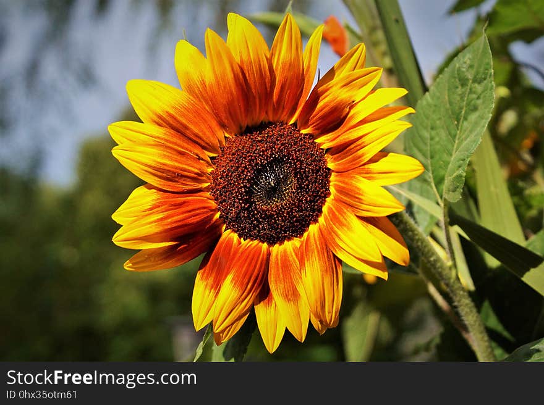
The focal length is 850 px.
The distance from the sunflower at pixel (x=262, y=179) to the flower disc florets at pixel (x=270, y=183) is 4 mm.
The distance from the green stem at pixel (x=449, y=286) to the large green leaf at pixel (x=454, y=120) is 75 mm.
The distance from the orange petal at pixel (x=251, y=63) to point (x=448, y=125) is 90 mm.
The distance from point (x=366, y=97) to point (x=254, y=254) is 83 mm.
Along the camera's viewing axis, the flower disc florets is 381 mm out.
